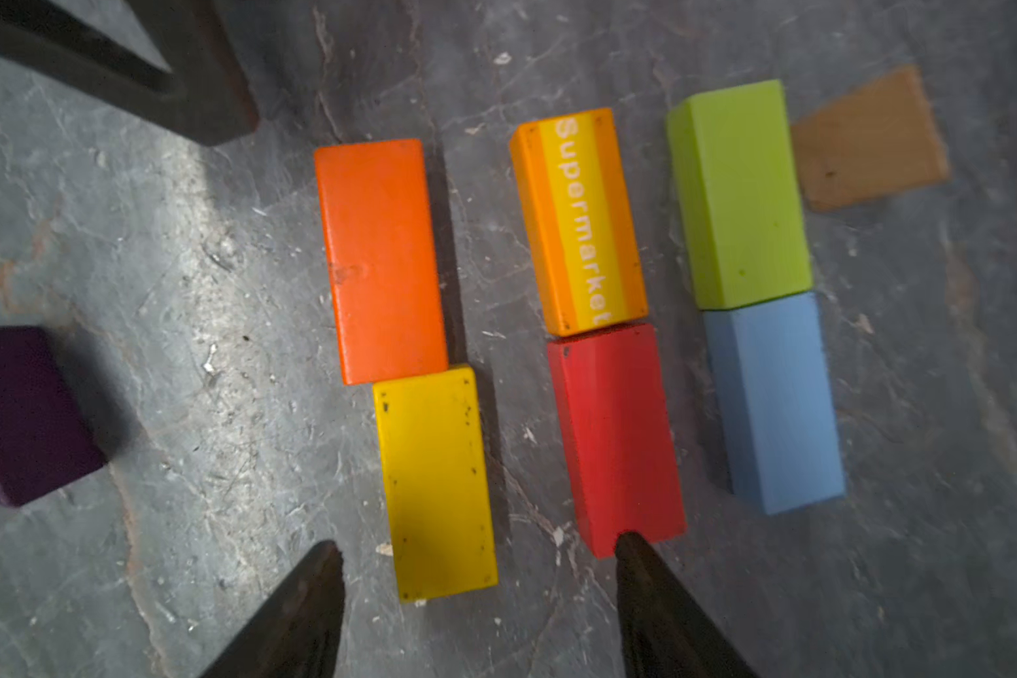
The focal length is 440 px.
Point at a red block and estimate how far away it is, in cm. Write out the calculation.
Location: (615, 438)
Edge pixels: (564, 450), (671, 431)
Size in the image = sqrt((671 - 564)^2 + (450 - 431)^2) = 109 px
Actual size: about 3.2 cm
Distance = focal length * actual size / size in the image = 440 * 3.2 / 109 = 12.9 cm
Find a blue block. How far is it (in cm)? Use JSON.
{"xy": [774, 404], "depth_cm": 13.4}
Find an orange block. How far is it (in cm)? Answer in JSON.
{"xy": [380, 261], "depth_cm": 11.9}
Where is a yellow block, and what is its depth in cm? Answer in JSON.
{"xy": [433, 486], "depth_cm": 12.2}
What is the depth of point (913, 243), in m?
0.154
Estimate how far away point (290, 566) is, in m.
0.131
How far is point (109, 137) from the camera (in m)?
0.123
